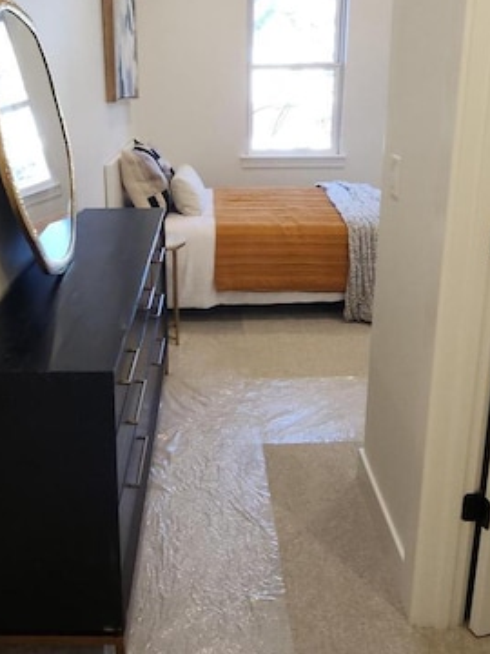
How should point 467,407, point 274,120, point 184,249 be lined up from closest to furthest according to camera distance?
point 467,407, point 184,249, point 274,120

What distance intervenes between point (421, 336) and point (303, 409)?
1.27 metres

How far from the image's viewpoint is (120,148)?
12.6 ft

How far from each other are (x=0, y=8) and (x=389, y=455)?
1699mm

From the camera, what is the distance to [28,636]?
60.0 inches

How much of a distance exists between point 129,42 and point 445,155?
10.2 feet

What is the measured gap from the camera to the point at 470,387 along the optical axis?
1.55 metres

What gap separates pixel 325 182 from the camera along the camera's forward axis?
16.4ft

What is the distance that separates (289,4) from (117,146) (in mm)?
2362

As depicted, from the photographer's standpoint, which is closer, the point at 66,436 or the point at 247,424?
the point at 66,436

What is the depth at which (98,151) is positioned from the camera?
3049 mm

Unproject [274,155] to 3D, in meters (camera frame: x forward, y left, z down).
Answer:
(5.30, -0.25, -1.55)

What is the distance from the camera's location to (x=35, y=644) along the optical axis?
1.52m

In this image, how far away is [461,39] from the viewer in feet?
4.15

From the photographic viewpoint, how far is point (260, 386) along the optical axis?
3.01 m

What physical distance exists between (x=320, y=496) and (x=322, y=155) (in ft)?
12.3

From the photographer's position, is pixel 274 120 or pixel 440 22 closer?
pixel 440 22

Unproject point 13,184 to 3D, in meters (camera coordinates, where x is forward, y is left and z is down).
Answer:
(1.48, 0.59, -0.37)

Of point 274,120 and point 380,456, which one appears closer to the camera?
point 380,456

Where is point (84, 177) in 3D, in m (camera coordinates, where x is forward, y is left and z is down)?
(2.69, 0.74, -0.70)

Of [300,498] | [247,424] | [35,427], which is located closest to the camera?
[35,427]

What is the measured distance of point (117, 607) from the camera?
59.4 inches

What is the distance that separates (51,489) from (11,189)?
723mm
